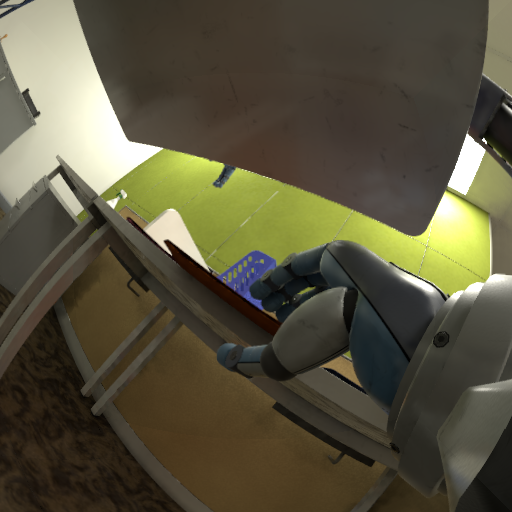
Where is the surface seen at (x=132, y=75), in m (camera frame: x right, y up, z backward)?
(-0.148, 0.216, -0.193)

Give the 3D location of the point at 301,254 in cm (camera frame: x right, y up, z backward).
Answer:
(2.8, 0.1, -14.0)

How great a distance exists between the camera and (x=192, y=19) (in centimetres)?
10.4

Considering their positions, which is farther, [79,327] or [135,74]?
[79,327]

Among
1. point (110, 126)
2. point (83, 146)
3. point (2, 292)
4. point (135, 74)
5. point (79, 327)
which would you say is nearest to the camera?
point (135, 74)

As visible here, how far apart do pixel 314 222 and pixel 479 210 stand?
1.454 metres

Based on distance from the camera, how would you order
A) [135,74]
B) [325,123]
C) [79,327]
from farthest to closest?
[79,327] → [135,74] → [325,123]

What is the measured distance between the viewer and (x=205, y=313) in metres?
0.328

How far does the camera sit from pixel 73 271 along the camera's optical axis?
49.0cm

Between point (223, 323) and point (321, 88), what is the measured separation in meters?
0.257

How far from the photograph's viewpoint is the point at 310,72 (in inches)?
3.99

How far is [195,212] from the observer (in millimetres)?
1589

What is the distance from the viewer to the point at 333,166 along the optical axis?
14.3 cm

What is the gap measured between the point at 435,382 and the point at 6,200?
104.62 inches

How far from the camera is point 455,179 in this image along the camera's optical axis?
129.0cm

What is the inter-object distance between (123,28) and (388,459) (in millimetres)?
828

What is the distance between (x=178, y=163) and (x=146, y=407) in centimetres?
207.1

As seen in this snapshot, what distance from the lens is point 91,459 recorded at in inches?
18.24

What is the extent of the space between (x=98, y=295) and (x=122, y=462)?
3.300 ft

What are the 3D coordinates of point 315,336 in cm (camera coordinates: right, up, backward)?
(2.1, -2.8, -7.6)

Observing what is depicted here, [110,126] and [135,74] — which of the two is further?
[110,126]

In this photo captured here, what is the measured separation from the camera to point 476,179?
1.150 m

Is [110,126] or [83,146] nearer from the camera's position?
[83,146]
